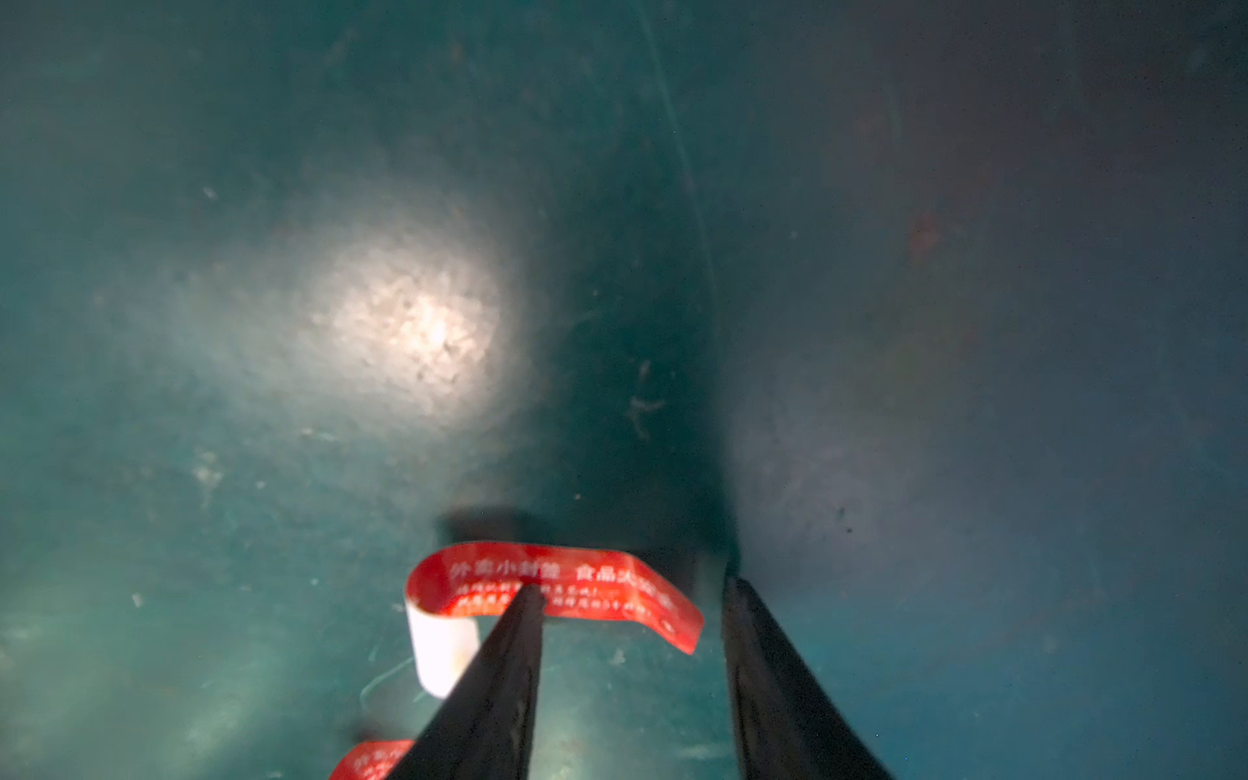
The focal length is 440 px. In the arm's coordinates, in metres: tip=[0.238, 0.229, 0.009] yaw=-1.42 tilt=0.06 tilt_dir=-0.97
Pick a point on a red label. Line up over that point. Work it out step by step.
Red label: pixel (595, 583)
Where the gripper would land: (627, 615)
Error right in the image ≈ -0.007 m
Error up in the image ≈ 0.010 m
Image right, in the arm's axes = (cos(yaw), sin(yaw)) = (cos(-1.42), sin(-1.42)) = (0.150, -0.989)
Image up, in the arm's axes = (-sin(yaw), cos(yaw)) = (0.989, 0.150)
Move = error right × image right + error up × image up = -0.007 × (0.150, -0.989) + 0.010 × (0.989, 0.150) = (0.009, 0.008) m
Goal = tip + move = (0.238, 0.229) + (0.009, 0.008) = (0.247, 0.237) m
Distance to move = √(0.009² + 0.008²) = 0.012 m
Already lined up (within 0.02 m)? 0.012 < 0.02, so yes
